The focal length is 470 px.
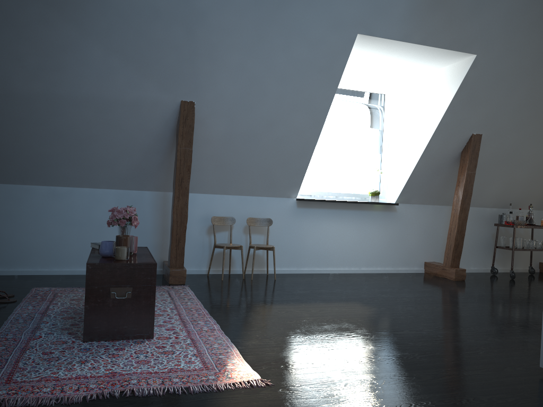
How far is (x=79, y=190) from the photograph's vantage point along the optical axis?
5.13m

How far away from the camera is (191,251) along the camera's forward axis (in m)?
5.54

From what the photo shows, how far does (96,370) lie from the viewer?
2.45 metres

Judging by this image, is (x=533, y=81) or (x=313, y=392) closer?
(x=313, y=392)

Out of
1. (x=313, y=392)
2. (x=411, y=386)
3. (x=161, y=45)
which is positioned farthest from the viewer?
(x=161, y=45)

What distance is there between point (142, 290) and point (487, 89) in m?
4.49

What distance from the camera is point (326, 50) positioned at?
4.64 m

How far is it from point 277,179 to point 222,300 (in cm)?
191

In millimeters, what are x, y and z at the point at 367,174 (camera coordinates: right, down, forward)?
(4610, -1392, 22650)

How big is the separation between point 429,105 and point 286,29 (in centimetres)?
230

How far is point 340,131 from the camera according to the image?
22515 mm

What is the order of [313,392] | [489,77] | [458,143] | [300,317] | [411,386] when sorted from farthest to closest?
[458,143] > [489,77] > [300,317] > [411,386] > [313,392]

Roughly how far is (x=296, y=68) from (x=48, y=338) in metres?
3.26

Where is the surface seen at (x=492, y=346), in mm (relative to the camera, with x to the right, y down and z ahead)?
(1519, 983, 3233)

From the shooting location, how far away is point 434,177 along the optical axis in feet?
20.4

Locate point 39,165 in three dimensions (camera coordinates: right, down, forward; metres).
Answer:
(-2.38, -0.39, 4.83)

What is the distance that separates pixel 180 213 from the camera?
488cm

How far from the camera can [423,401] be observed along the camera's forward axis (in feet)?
7.43

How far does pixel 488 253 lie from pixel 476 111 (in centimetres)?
239

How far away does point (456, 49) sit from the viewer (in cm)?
494

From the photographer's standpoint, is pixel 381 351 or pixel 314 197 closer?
pixel 381 351

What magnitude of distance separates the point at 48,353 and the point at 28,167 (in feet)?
9.08

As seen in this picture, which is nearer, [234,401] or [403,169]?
[234,401]
